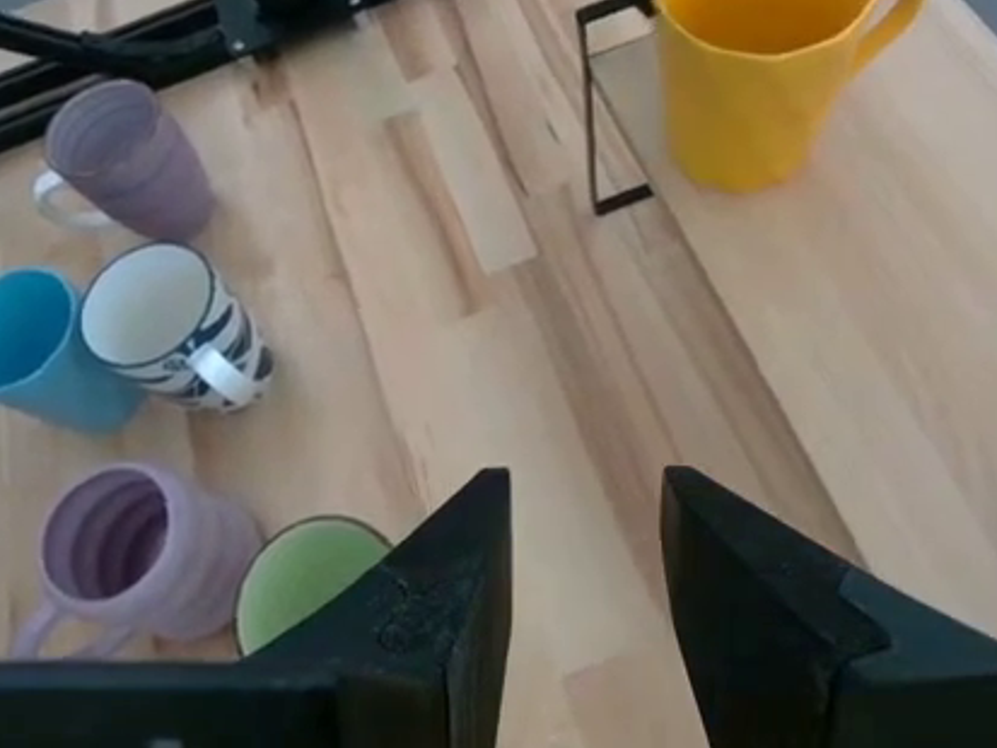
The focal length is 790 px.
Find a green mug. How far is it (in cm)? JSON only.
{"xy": [324, 551], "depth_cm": 40.9}
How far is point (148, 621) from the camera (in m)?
0.417
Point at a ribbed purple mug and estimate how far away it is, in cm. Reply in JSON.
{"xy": [121, 155], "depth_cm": 56.3}
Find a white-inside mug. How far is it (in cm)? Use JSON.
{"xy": [170, 329], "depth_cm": 45.3}
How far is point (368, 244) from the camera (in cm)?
59.2
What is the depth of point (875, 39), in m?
0.349
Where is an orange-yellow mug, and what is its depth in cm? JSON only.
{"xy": [771, 34], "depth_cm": 37.2}
